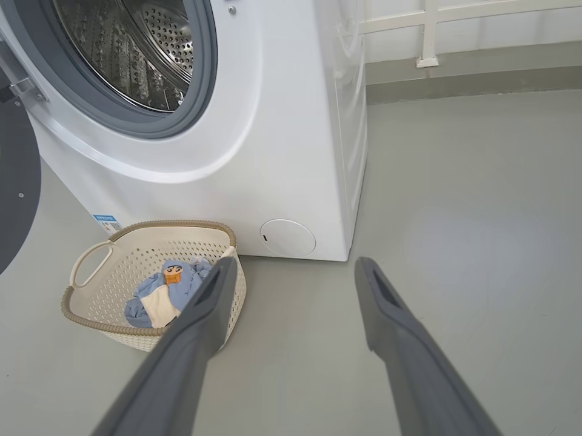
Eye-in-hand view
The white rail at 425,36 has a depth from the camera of 95.3cm.
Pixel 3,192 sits 43.2cm from the camera.
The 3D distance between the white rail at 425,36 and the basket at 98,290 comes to 113.2cm.
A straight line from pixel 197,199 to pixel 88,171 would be 22.6cm long.
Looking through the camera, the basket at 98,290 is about 53.4cm away.
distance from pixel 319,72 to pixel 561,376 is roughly 47.4cm
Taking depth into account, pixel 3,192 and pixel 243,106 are 38.8cm apart.
